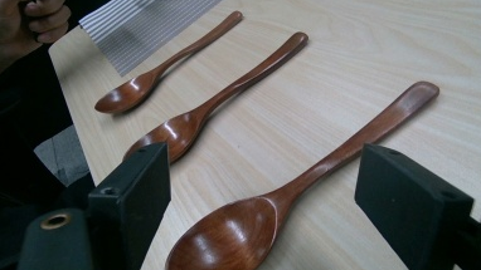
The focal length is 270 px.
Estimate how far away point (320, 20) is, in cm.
24.9
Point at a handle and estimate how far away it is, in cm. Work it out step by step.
Location: (296, 40)
Endpoints: (204, 113), (306, 35)
Span in the image = sqrt((306 - 204)^2 + (113 - 35)^2) = 128 px
True span ≈ 11.0 cm
Distance from the camera = focal length * true span / span in the image = 270 * 11.0 / 128 = 23.2 cm
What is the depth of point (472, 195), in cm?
12.6
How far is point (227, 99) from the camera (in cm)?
23.3
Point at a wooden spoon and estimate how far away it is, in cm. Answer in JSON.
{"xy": [178, 131], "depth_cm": 22.3}
